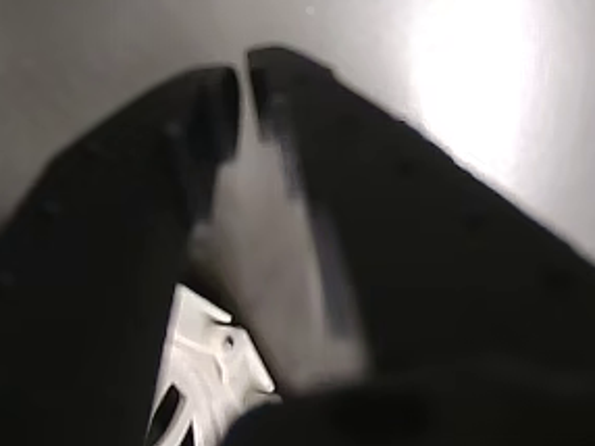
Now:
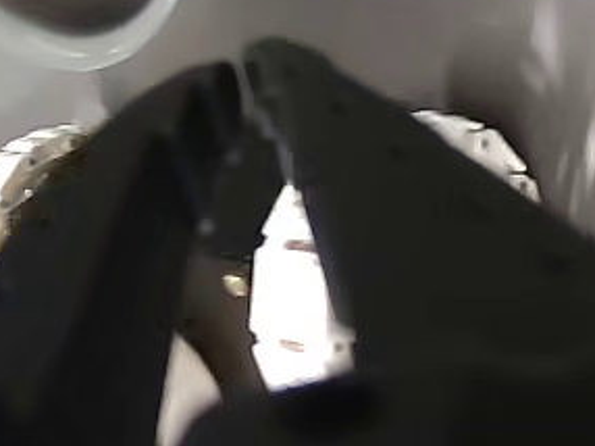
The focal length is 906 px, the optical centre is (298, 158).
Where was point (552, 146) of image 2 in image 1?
[260, 299]
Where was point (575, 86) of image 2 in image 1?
[278, 235]
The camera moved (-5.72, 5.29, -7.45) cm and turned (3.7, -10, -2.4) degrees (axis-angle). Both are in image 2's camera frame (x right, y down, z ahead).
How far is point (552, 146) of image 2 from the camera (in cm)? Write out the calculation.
Same point in image 1: (260, 299)
Lens distortion: too large to triangulate
Depth ~ 29.0 cm
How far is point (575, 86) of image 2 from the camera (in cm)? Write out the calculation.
Same point in image 1: (278, 235)
Lens distortion: too large to triangulate
Depth ~ 27.1 cm
